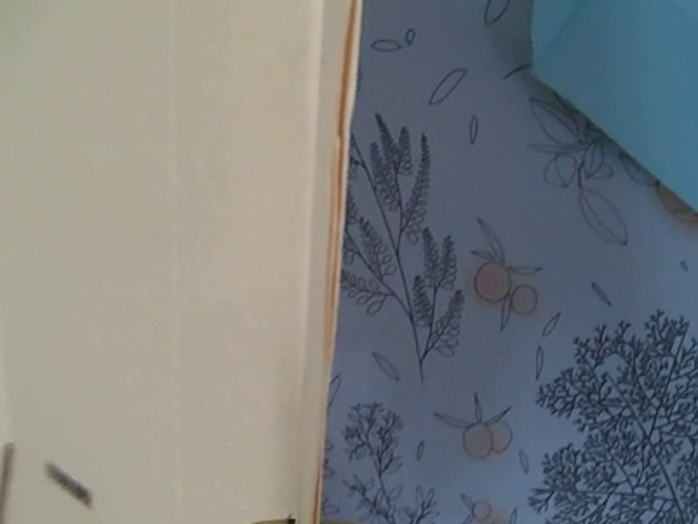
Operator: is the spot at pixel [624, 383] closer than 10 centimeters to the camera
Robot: Nope
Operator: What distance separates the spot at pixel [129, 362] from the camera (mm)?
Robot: 152 millimeters
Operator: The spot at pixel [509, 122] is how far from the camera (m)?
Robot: 0.19 meters
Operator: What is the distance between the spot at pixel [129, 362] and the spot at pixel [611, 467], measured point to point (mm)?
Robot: 150 millimeters
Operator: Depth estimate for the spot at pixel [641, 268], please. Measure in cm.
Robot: 21 centimeters
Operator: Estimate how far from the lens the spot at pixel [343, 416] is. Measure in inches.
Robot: 8 inches
